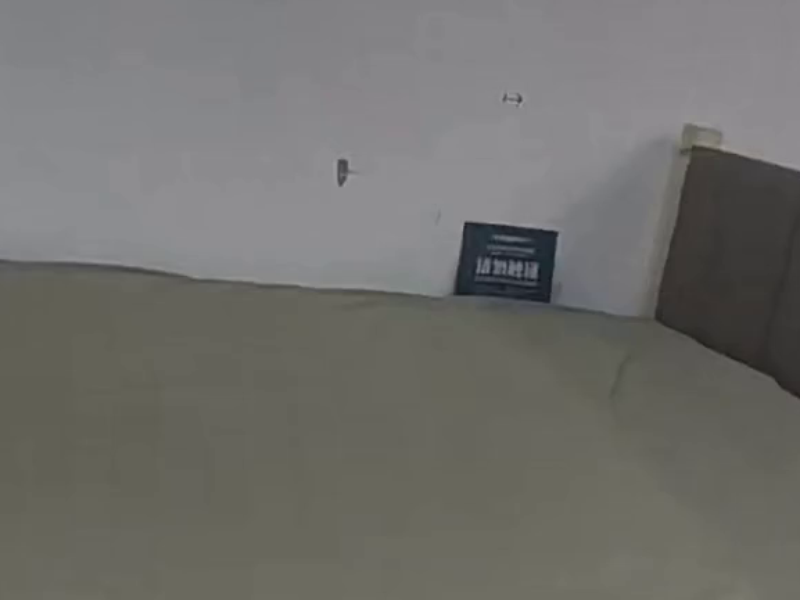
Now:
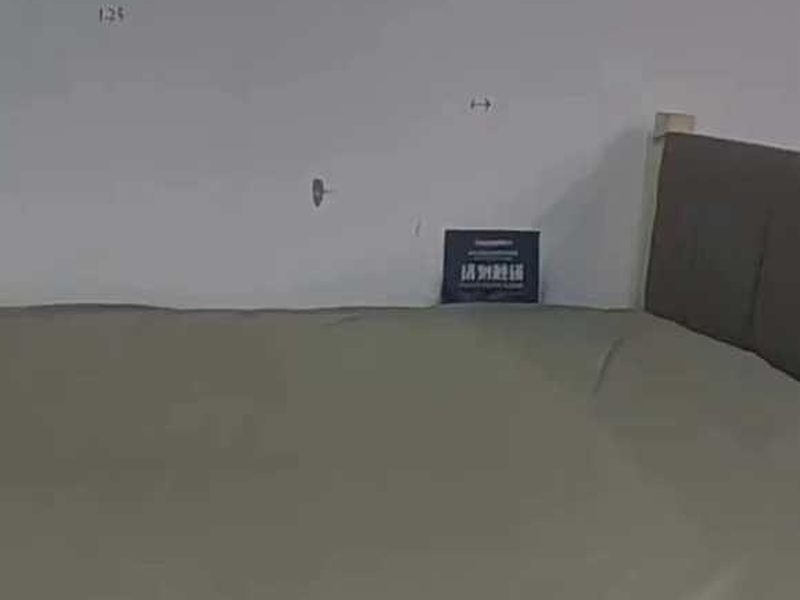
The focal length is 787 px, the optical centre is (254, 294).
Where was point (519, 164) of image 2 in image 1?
[541, 163]
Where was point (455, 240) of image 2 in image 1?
[473, 232]
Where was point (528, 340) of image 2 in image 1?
[543, 341]
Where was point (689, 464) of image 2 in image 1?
[702, 480]
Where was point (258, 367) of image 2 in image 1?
[273, 345]
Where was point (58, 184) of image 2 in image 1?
[79, 142]
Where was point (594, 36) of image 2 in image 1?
[629, 43]
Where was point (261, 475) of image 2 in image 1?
[278, 456]
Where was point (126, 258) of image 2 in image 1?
[141, 223]
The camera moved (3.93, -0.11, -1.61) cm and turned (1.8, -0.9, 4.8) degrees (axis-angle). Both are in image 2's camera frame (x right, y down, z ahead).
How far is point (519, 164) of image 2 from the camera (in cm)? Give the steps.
In image 1: (541, 163)
Lens distortion: too large to triangulate
Depth by eye ≈ 128.1 cm
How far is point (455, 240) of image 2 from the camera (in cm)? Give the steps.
In image 1: (473, 232)
Lens distortion: small
Corrected for the turn = (473, 232) rotated by (-1.8, 0.9, -4.8) degrees = (481, 238)
Parallax in x = 481 - 455 = 26 px
Pixels from centre = 481 - 254 = 227 px
Depth = (focal length * move right - pixels from centre * move ahead) / parallax = (787 * 3.93 - 227 * (-1.61)) / 26 = (3092.91 - (-365.47)) / 26 = 3458.38 / 26 = 133.0 cm
